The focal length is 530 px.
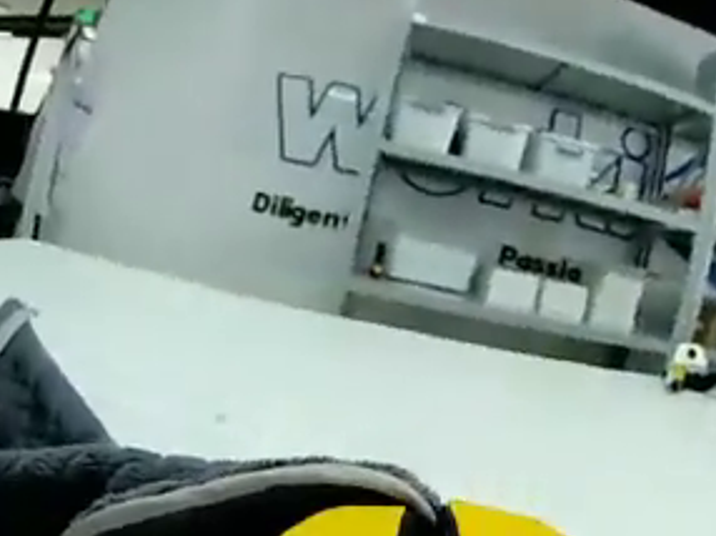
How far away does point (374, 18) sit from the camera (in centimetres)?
265.4

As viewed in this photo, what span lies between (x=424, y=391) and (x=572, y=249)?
2245 mm

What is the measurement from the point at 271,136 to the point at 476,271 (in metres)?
1.278

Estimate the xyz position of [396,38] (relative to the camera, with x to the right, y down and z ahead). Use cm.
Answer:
(18.8, -123.1, 266.4)

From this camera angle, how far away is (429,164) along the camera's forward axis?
7.415 feet

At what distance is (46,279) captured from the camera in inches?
26.03

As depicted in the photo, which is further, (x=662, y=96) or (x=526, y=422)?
(x=662, y=96)

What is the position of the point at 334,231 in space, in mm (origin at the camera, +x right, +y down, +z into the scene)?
(-122, -186, 2729)

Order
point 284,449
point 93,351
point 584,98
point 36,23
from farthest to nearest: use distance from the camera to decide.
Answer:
1. point 36,23
2. point 584,98
3. point 93,351
4. point 284,449

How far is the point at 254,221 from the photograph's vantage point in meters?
2.739

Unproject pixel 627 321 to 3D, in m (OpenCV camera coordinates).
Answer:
(1.295, 0.267, 2.327)

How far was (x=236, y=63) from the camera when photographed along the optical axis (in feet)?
8.579

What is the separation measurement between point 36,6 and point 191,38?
198.4 cm

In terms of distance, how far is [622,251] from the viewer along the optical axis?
266.3 centimetres

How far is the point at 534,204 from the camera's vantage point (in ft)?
8.675

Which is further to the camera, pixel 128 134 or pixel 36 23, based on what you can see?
pixel 36 23

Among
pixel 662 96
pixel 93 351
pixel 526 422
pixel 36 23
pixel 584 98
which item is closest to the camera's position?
pixel 93 351

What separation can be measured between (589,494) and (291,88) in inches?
101.64

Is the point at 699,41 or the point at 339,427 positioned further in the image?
the point at 699,41

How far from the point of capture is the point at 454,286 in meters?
2.417

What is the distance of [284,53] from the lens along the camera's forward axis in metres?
2.654

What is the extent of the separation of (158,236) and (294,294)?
78.3cm

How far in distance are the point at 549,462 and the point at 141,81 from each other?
2711mm
